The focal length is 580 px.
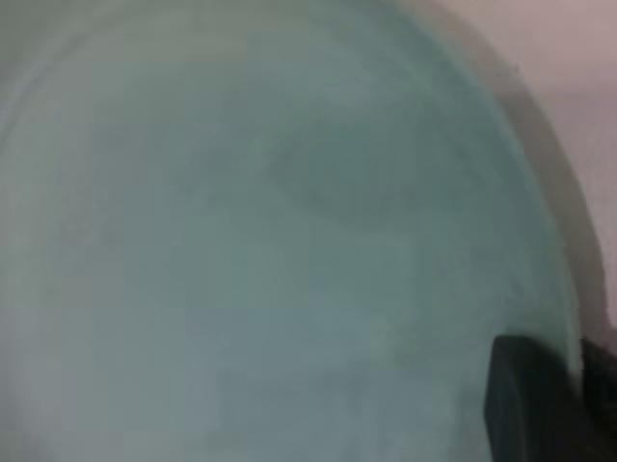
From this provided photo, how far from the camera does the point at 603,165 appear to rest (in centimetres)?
12.2

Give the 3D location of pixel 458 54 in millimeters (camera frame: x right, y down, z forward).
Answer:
(35, -42, 135)

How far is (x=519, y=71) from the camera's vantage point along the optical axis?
13.0 centimetres

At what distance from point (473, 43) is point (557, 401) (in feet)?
0.261

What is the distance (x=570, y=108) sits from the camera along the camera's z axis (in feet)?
0.408

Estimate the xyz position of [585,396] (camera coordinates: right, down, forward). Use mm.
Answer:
(53, 30, 112)

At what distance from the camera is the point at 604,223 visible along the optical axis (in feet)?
0.404

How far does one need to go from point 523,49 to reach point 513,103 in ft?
0.038

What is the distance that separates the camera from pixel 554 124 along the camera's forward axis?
12.7 cm

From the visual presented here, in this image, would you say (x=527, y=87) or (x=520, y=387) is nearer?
(x=520, y=387)

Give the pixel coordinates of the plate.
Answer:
(271, 242)

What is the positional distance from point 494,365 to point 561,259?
30mm

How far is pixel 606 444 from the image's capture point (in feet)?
0.343

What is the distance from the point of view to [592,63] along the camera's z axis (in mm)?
122

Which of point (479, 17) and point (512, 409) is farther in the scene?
point (479, 17)

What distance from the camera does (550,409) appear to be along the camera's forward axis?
0.097 m

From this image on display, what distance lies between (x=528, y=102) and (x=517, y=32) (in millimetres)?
15
